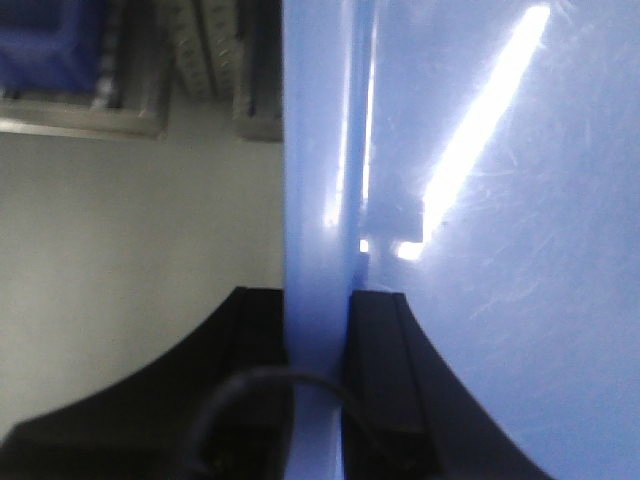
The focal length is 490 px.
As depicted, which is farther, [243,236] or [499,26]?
[243,236]

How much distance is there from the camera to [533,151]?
0.544ft

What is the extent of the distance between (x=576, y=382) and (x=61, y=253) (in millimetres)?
1066

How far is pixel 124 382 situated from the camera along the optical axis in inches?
2.89

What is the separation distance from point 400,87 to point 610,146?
0.076 m

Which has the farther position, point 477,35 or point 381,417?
point 477,35

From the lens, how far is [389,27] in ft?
0.520

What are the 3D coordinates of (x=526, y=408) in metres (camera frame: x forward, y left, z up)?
(0.177, -0.077, -0.068)

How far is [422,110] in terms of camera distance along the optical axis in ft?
0.519

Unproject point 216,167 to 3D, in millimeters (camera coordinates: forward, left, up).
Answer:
(1082, 201, 110)

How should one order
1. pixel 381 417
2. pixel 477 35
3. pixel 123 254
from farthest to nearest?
1. pixel 123 254
2. pixel 477 35
3. pixel 381 417

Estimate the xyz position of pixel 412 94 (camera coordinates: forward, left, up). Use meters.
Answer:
(0.159, -0.033, 0.040)

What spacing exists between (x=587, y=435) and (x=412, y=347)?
0.133 m

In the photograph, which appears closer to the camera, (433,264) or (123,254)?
(433,264)

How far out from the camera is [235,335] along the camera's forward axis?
89mm

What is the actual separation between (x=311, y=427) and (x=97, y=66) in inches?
30.99

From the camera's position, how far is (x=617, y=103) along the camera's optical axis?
16.9cm

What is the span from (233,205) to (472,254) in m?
0.944

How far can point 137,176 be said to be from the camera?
1.073 m

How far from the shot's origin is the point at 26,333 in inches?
40.29

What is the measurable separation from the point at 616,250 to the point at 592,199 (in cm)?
1.9

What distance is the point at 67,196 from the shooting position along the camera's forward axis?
3.493 feet

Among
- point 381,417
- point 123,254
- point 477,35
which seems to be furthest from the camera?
point 123,254
